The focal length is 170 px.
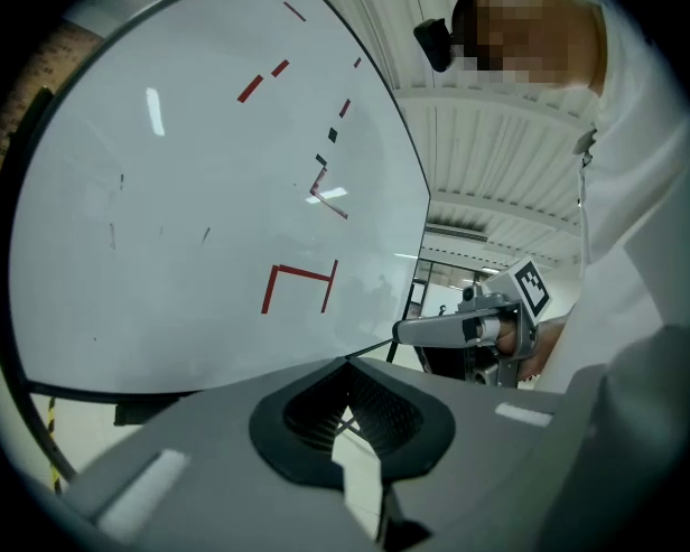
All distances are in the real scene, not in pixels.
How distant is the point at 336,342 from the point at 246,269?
1.020 feet

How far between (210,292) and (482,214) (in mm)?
3826

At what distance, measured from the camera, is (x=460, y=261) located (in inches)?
173.97

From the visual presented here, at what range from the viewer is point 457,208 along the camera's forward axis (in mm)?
2749

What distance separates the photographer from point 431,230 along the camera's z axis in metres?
3.611

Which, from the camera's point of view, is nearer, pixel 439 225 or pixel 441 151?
pixel 441 151

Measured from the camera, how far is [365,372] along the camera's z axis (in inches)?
3.43

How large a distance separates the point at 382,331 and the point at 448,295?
4.724 m

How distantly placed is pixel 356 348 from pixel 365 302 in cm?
16.4

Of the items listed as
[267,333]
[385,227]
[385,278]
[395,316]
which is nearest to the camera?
[267,333]

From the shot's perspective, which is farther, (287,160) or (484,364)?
(287,160)

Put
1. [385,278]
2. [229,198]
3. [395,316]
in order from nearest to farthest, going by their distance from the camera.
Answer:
1. [229,198]
2. [385,278]
3. [395,316]

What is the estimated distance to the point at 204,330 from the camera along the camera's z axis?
185mm

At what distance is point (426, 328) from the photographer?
146 mm

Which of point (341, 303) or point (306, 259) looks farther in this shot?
point (341, 303)

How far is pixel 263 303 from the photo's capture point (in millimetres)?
254

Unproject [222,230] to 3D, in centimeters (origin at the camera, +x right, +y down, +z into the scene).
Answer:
(-15.6, -5.8, 18.5)

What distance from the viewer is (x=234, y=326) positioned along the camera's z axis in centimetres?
22.0

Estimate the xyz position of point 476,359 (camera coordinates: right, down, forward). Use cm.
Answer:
(15.8, 10.2, 16.0)

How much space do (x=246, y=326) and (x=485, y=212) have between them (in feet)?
12.095

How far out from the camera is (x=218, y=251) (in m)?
0.187

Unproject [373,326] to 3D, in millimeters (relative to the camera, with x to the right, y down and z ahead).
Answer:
(106, 188, 608)

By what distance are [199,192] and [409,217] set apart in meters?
0.722
